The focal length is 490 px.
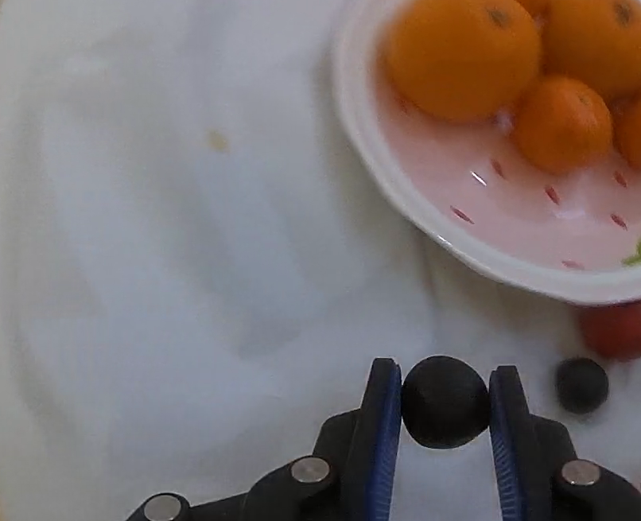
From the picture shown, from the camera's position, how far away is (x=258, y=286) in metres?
0.172

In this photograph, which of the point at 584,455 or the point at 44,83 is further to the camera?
the point at 44,83

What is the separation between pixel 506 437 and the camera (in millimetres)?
86

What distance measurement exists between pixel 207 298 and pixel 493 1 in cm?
15.5

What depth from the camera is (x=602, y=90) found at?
0.188m

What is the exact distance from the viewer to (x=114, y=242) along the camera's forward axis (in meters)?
0.166

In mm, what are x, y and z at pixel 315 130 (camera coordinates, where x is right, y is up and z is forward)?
(-3, 51, 188)

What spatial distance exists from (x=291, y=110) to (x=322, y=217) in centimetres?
4.6

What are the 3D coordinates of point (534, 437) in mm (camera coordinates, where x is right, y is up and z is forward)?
(40, -35, 83)

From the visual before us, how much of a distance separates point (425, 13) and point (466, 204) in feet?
0.260

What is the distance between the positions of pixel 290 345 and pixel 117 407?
0.215 feet

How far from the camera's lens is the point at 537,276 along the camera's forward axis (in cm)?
15.8

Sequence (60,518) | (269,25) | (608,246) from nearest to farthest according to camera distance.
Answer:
(60,518) → (608,246) → (269,25)

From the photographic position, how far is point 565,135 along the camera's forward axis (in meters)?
0.173

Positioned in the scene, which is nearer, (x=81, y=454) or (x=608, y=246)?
(x=81, y=454)

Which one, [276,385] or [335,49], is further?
[335,49]

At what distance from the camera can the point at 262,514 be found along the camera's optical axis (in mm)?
70

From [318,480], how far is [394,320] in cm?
10.1

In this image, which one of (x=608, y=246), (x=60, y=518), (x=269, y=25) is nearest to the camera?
(x=60, y=518)

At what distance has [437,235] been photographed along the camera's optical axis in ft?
0.524

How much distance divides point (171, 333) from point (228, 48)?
4.62 inches

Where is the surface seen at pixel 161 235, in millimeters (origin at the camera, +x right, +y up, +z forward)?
(-58, 9, 170)

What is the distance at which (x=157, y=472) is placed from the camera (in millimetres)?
147
